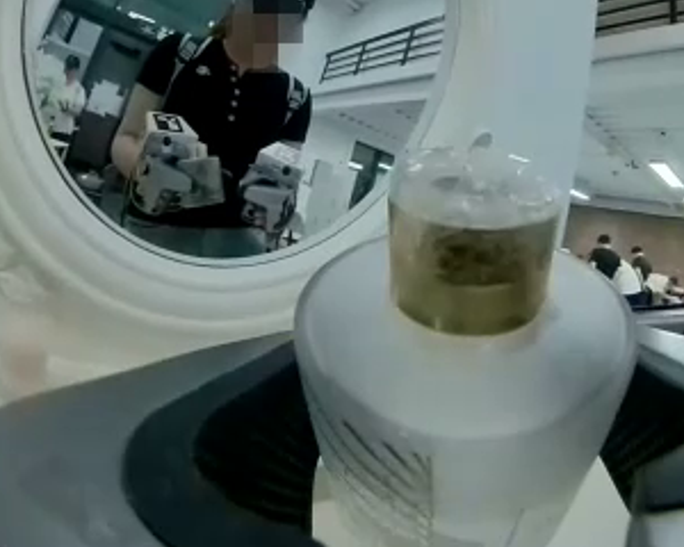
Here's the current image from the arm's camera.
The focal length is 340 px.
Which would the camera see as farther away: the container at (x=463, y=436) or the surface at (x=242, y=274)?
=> surface at (x=242, y=274)
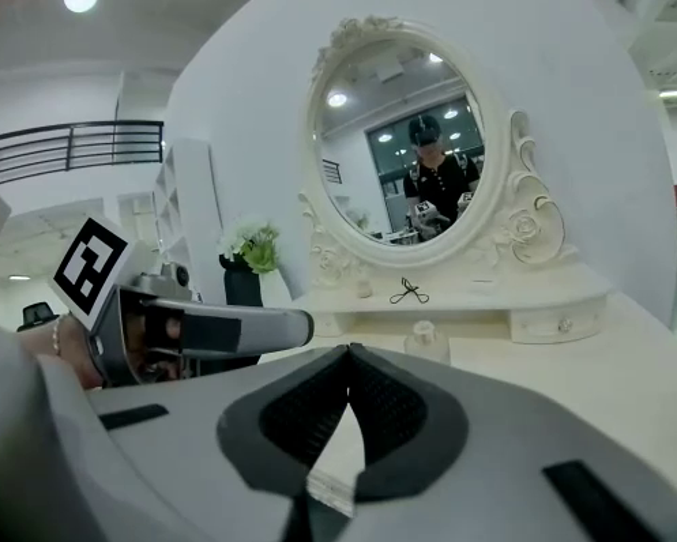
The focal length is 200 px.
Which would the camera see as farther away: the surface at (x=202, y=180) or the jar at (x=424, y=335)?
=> surface at (x=202, y=180)
